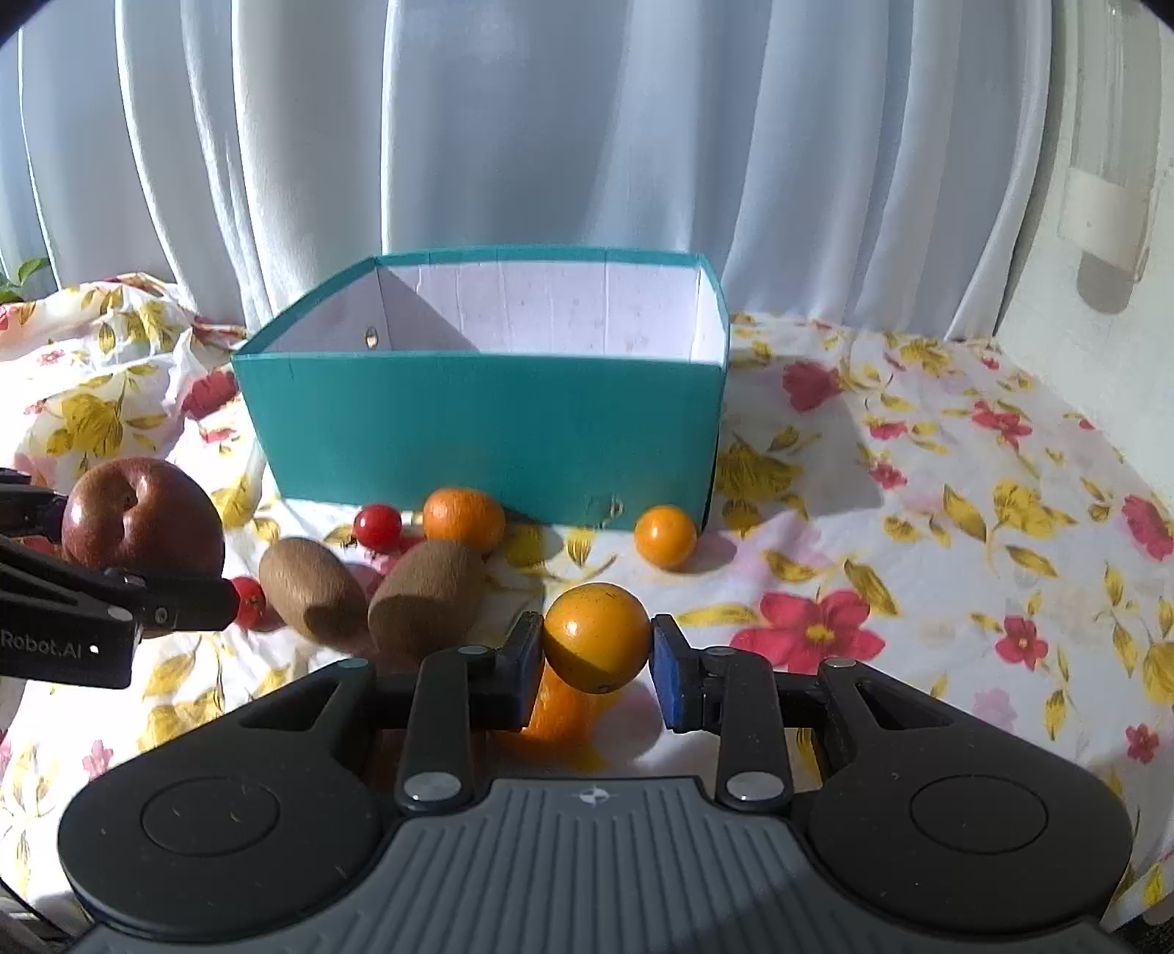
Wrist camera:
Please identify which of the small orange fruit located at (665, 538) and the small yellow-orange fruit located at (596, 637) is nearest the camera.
The small yellow-orange fruit
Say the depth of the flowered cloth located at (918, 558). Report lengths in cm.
Approx. 29 cm
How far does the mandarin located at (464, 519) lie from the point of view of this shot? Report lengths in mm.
Approx. 273 mm
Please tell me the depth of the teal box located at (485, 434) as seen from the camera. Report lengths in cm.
Approx. 28 cm
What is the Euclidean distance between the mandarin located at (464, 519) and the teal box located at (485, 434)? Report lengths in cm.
Approx. 5 cm
